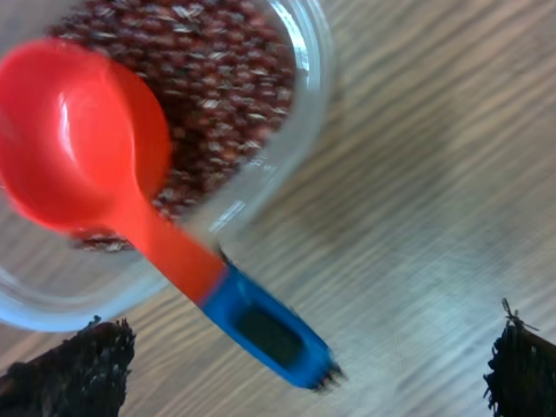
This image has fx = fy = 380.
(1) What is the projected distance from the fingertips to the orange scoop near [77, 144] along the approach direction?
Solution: 6.6 centimeters
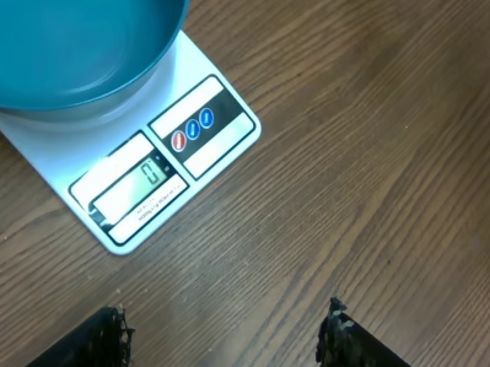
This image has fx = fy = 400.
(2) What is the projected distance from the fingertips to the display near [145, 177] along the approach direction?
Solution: 19.2 centimeters
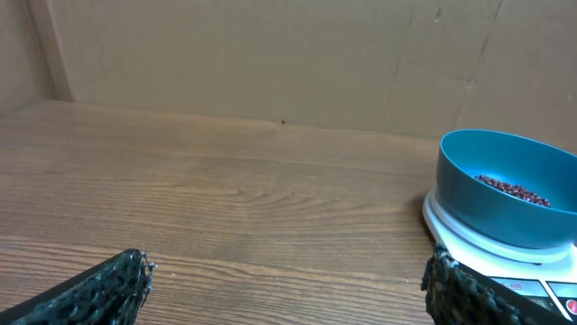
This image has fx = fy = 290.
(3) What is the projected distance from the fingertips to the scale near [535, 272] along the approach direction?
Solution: 13.8 centimeters
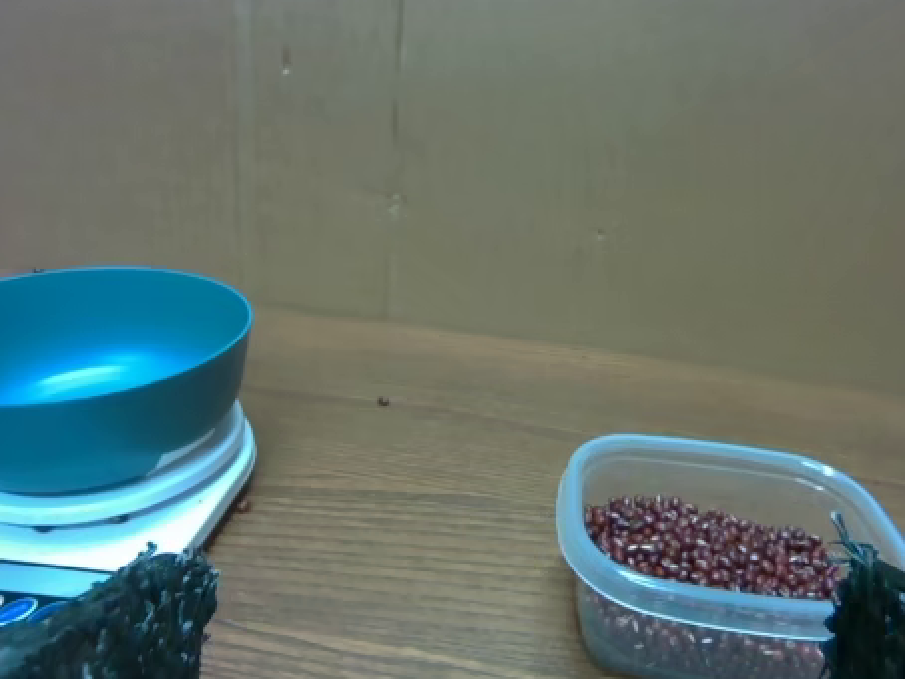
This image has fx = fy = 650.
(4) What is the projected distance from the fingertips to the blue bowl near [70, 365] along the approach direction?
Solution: 28.0 centimeters
